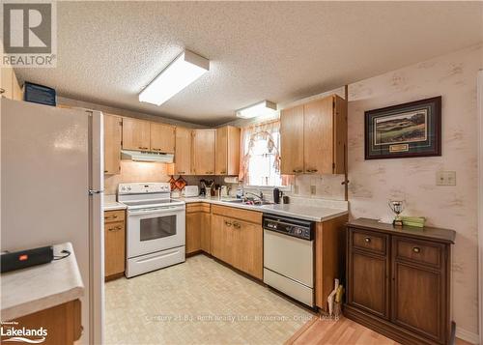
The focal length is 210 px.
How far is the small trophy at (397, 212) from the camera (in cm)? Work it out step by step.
Edge pixels: (395, 200), (396, 225)
Actual span ≈ 23.7 cm
Span in pixels = √((396 − 395)² + (225 − 200)²) = 25 px
Depth = focal length × actual span ÷ span in pixels = 210 × 23.7 ÷ 25 = 199.1 cm
